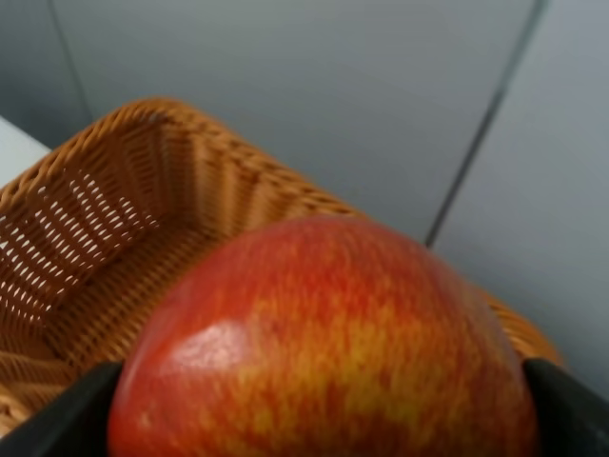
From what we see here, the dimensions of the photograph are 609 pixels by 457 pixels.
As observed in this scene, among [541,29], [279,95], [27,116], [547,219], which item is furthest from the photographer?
[27,116]

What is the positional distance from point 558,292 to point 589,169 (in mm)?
109

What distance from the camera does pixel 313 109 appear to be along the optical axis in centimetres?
45.4

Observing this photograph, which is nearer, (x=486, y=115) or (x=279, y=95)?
(x=486, y=115)

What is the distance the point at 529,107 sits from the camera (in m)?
0.342

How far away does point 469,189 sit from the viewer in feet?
1.341

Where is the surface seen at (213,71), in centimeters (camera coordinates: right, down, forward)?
(-8.0, -13.6, 50.0)

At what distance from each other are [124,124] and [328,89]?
0.148 metres

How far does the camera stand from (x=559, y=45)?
310 millimetres

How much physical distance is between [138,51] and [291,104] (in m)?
0.181

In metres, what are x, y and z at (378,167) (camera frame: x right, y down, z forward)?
(0.055, -0.049, 0.449)

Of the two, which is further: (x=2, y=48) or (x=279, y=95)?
(x=2, y=48)

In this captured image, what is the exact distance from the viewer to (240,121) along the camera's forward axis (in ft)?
1.714

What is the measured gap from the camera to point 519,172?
0.375 m

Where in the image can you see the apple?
[324,353]

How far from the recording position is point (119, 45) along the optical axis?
1.840ft

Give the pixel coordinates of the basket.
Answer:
(115, 248)

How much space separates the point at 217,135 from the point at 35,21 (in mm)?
369

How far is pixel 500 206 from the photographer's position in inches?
15.77
